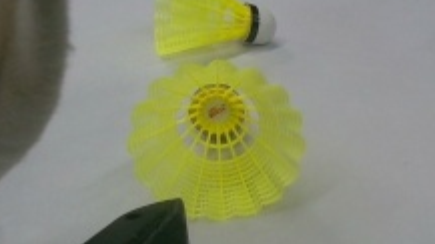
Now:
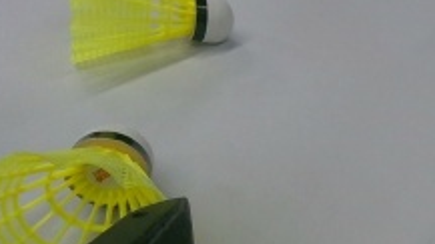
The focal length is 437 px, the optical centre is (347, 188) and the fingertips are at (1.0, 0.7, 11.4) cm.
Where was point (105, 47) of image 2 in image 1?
[183, 42]
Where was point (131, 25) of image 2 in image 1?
[202, 26]
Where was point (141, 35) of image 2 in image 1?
[209, 34]
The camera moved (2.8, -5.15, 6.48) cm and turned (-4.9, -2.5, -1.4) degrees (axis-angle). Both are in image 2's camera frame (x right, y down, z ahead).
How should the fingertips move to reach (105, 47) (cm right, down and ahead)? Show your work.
Same point in image 1: (183, 42)
Lens distortion: small
With the camera's turn undone = (183, 42) rotated by (4.9, 2.5, 1.4) degrees = (203, -2)
Parallax in x = 203 − 105 = 98 px
Pixels from centre = 203 − 347 = -144 px
Depth = (focal length × move right − pixels from centre × move ahead) / parallax = (437 × 2.8 − (-144) × 6.48) / 98 = (1223.6 − (-933.12)) / 98 = 2156.72 / 98 = 22.0 cm
Right of the camera ≈ -12.4 cm
Down from the camera ≈ -7.2 cm
From the fingertips = (right, down, depth) − fingertips = (-12.4, -7.2, 22.0) − (1.0, 0.7, 11.4) = (-13.4, -7.9, 10.6) cm
Between the fingers? no
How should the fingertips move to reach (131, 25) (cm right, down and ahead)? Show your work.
Same point in image 1: (202, 26)
Lens distortion: small
With the camera's turn undone = (202, 26) rotated by (4.9, 2.5, 1.4) degrees = (223, -19)
Parallax in x = 223 − 131 = 92 px
Pixels from centre = 223 − 347 = -124 px
Depth = (focal length × move right − pixels from centre × move ahead) / parallax = (437 × 2.8 − (-124) × 6.48) / 92 = (1223.6 − (-803.52)) / 92 = 2027.12 / 92 = 22.0 cm
Right of the camera ≈ -11.0 cm
Down from the camera ≈ -8.4 cm
From the fingertips = (right, down, depth) − fingertips = (-11.0, -8.4, 22.0) − (1.0, 0.7, 11.4) = (-12.0, -9.1, 10.6) cm
Between the fingers? no
